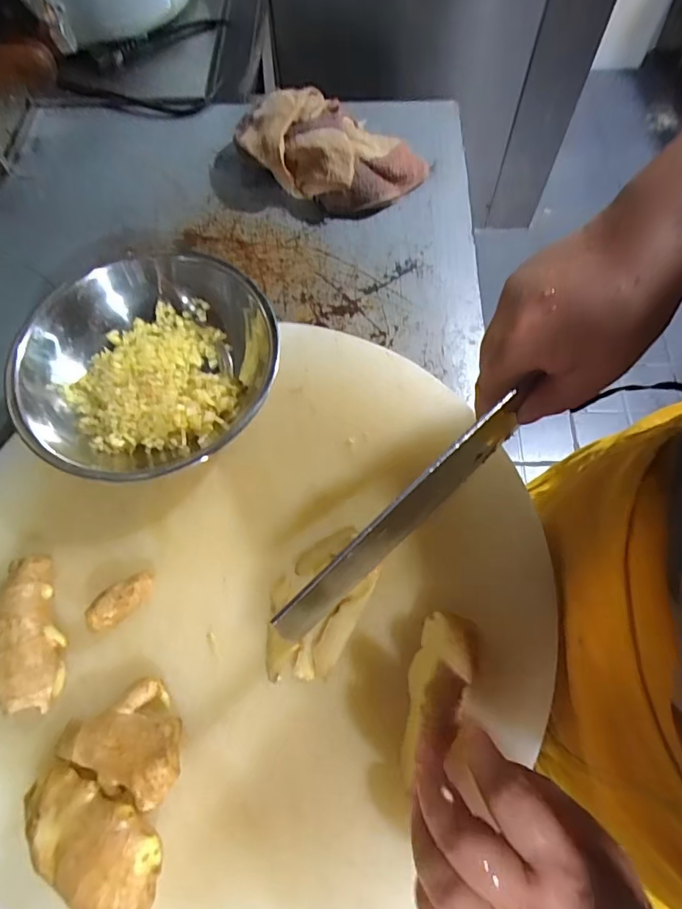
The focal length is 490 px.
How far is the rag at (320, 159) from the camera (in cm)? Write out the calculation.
Edge pixels: (251, 108), (397, 200)
Physical span: about 18.7 cm
Span in the image = sqrt((397 - 251)^2 + (200 - 108)^2) = 173 px
Distance from the camera = focal length * physical span / span in the image = 490 * 18.7 / 173 = 53.0 cm
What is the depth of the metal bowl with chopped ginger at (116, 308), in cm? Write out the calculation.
Edge pixels: (6, 367), (277, 367)
Physical span: about 20.3 cm
Span in the image = 277 - 6 = 271 px
Distance from the camera = focal length * physical span / span in the image = 490 * 20.3 / 271 = 36.7 cm
